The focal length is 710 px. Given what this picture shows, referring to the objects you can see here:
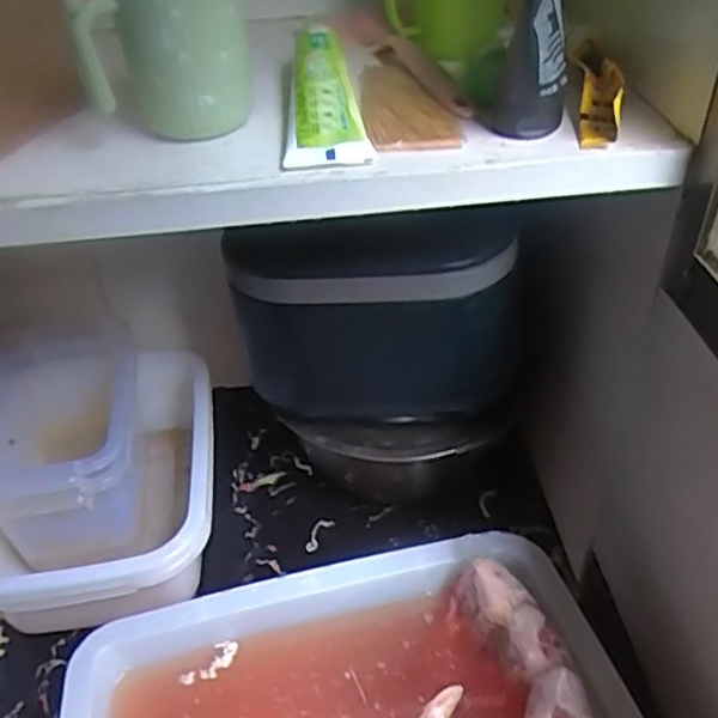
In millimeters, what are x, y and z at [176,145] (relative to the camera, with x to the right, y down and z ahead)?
(-103, -120, 400)

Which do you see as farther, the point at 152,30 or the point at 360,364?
the point at 360,364

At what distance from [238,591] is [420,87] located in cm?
40.1

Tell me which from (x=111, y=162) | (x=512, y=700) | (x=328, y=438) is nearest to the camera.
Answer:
(x=111, y=162)

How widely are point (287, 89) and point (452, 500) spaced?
1.543ft

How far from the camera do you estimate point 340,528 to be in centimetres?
74.2

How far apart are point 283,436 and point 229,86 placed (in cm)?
49.7

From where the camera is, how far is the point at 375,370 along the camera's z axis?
0.634 meters

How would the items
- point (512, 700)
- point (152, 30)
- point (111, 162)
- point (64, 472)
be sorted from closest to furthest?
point (152, 30) < point (111, 162) < point (512, 700) < point (64, 472)

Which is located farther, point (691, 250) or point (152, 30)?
point (691, 250)

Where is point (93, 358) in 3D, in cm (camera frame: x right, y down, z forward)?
(-27.2, -0.1, 72.9)

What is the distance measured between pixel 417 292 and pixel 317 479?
30.0 centimetres

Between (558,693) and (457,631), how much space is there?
102mm

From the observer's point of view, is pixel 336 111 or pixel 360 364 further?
pixel 360 364

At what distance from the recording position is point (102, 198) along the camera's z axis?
0.379 m

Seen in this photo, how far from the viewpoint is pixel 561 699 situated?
18.44 inches

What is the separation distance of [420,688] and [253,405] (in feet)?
1.402

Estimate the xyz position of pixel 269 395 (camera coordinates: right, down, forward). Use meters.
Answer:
(-0.082, 0.034, 0.655)

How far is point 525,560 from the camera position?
56.4 centimetres

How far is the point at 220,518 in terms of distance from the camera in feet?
2.466

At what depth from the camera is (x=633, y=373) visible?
56.5cm

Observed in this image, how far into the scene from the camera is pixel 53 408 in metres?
0.714

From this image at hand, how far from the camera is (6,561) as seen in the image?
2.068 feet
